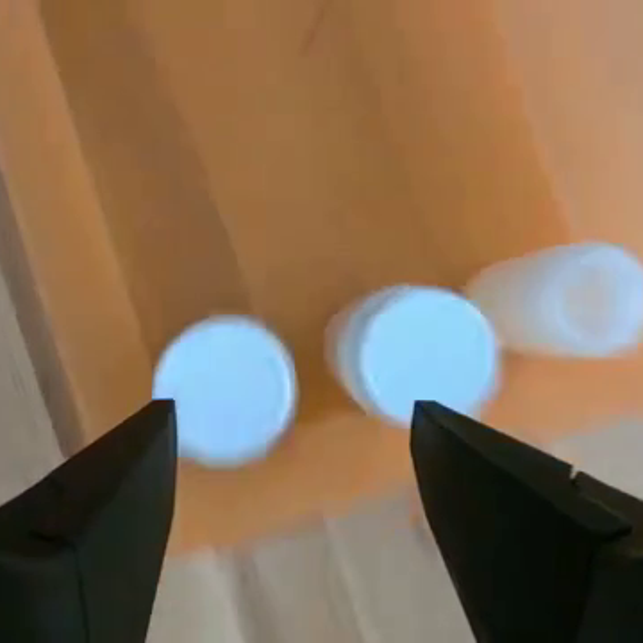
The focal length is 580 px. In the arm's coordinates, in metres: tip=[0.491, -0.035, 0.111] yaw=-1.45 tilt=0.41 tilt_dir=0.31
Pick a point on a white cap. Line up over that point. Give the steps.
White cap: at (224, 372)
Where the gripper would land: (299, 405)
Error right in the picture ≈ -0.018 m
Error up in the picture ≈ 0.007 m
Picture right, in the arm's axes = (cos(yaw), sin(yaw)) = (cos(-1.45), sin(-1.45)) = (0.121, -0.993)
Picture up, in the arm's axes = (-sin(yaw), cos(yaw)) = (0.993, 0.121)
Move = error right × picture right + error up × picture up = -0.018 × (0.121, -0.993) + 0.007 × (0.993, 0.121) = (0.005, 0.019) m
Goal = tip + move = (0.491, -0.035) + (0.005, 0.019) = (0.496, -0.016) m
Distance to move = √(0.005² + 0.019²) = 0.01965 m
Lined up before moving (within 0.02 m)? 0.01965 < 0.02, so yes
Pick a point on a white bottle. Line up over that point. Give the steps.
White bottle: at (565, 297)
Where the gripper would land: (299, 405)
Error right in the picture ≈ 0.070 m
Error up in the picture ≈ 0.027 m
Picture right, in the arm's axes = (cos(yaw), sin(yaw)) = (cos(-1.45), sin(-1.45)) = (0.121, -0.993)
Picture up, in the arm's axes = (-sin(yaw), cos(yaw)) = (0.993, 0.121)
Move = error right × picture right + error up × picture up = 0.070 × (0.121, -0.993) + 0.027 × (0.993, 0.121) = (0.035, -0.066) m
Goal = tip + move = (0.491, -0.035) + (0.035, -0.066) = (0.526, -0.101) m
Distance to move = √(0.035² + (-0.066)²) = 0.075 m
Lined up before moving (within 0.02 m)? 0.075 ≥ 0.02, so no
